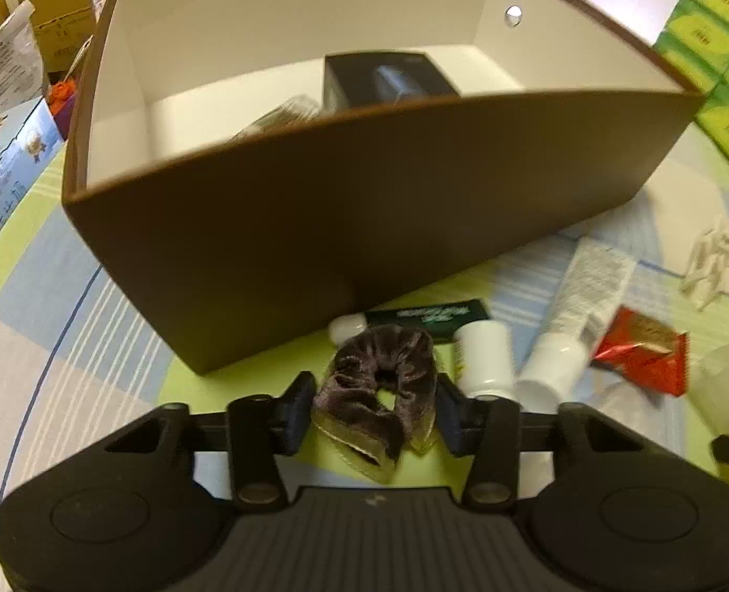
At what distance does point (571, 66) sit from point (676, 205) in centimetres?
15.9

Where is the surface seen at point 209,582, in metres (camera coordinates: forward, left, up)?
(0.040, 0.021, -0.039)

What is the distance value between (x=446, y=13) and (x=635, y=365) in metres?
0.346

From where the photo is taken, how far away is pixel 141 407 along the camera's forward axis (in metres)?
0.155

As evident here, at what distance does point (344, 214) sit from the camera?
116mm

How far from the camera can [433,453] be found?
0.524 ft

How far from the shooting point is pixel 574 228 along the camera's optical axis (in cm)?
23.7

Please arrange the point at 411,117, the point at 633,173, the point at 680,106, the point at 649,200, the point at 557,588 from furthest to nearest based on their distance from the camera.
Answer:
1. the point at 649,200
2. the point at 633,173
3. the point at 680,106
4. the point at 411,117
5. the point at 557,588

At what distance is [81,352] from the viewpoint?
0.163 meters

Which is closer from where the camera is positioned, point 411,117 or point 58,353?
point 411,117

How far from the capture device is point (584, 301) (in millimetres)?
186

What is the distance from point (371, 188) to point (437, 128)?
0.026 m

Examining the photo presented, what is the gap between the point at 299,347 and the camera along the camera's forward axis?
18.0 centimetres

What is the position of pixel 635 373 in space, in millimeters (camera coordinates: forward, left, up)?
(173, -147, -43)

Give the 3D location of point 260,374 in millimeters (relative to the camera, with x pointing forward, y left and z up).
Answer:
(171, 47, -36)

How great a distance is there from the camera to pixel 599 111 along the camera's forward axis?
12.3cm

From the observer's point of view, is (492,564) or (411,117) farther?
(411,117)

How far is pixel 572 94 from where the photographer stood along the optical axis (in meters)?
0.107

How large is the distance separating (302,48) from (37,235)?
0.840ft

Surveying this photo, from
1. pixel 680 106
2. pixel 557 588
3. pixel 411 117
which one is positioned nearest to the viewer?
pixel 557 588

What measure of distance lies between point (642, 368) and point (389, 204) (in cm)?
16.6

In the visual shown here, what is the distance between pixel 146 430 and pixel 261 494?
4.2 cm

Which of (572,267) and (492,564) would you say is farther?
(572,267)
